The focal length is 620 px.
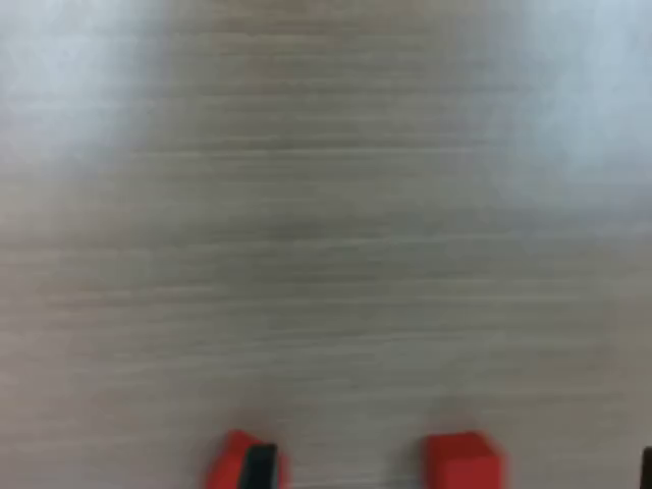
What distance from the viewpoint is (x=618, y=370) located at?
11.04 inches

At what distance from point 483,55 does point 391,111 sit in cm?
4.4

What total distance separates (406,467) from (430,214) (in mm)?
110

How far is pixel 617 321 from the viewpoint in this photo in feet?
0.911

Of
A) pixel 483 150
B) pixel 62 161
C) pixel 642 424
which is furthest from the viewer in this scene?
pixel 642 424

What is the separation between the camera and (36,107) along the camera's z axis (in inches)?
9.39

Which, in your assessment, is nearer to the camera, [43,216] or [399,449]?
[43,216]

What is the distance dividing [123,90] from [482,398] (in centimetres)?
19.6

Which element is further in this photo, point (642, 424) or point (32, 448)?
point (642, 424)

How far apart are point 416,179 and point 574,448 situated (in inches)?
5.55

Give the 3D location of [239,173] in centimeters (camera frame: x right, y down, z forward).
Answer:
(-3.4, -2.9, 25.0)

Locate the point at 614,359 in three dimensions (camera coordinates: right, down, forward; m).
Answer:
(0.129, 0.050, 0.279)

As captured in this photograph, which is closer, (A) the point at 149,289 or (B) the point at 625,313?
(A) the point at 149,289

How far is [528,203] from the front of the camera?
26.7 centimetres

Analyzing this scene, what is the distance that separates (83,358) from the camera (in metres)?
0.249

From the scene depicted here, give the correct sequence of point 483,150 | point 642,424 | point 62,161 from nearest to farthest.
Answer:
point 62,161 < point 483,150 < point 642,424

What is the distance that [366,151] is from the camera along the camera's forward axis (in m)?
0.256

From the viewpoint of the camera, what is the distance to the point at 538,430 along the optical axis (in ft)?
0.912

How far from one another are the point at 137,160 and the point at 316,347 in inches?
4.12

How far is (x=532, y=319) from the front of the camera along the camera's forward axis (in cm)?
27.2

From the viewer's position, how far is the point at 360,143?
10.04 inches

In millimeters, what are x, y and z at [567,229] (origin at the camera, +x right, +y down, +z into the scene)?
(105, -7, 270)

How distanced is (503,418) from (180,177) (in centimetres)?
17.2
